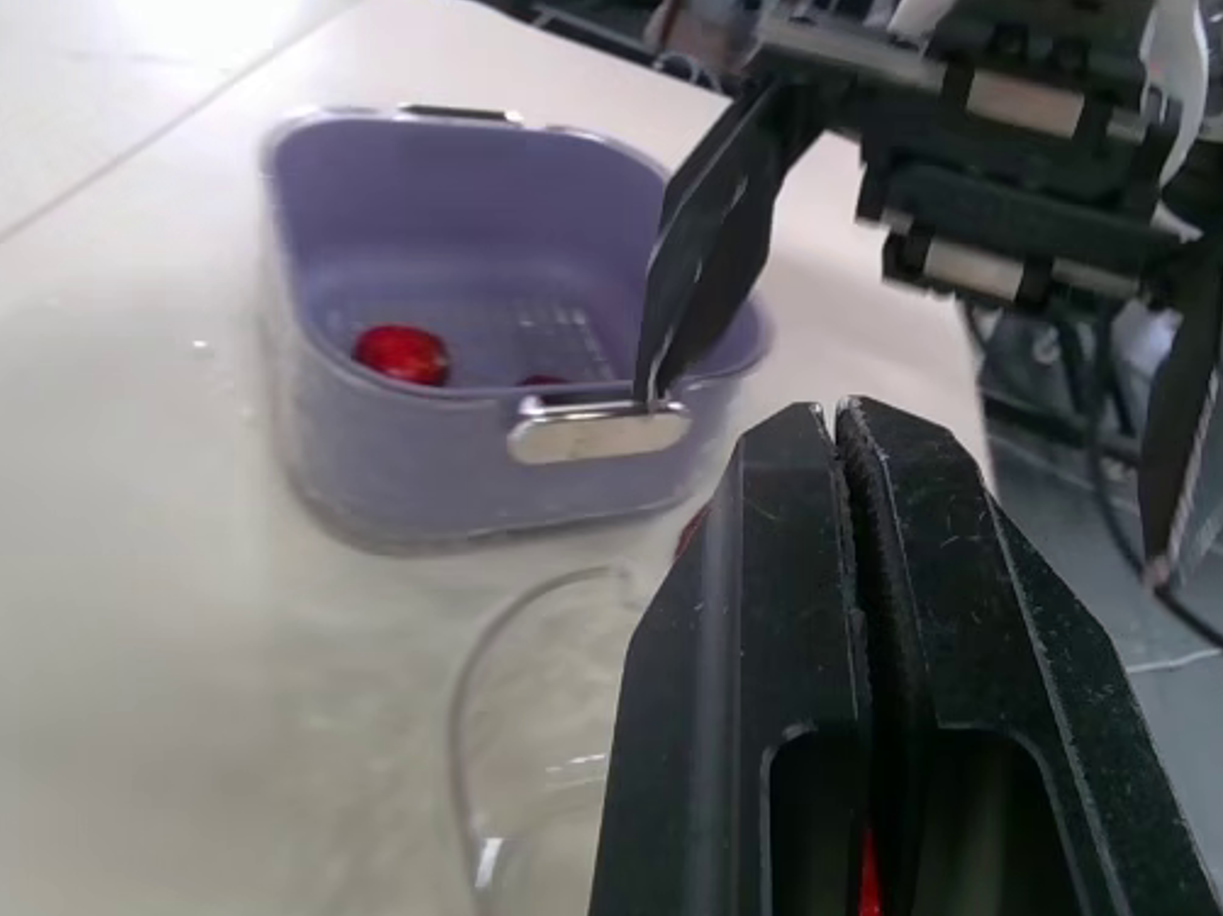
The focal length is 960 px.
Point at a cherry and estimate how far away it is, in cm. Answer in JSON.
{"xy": [400, 352], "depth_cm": 30.8}
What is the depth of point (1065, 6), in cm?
15.4
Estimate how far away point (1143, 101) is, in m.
0.154
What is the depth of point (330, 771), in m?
0.229
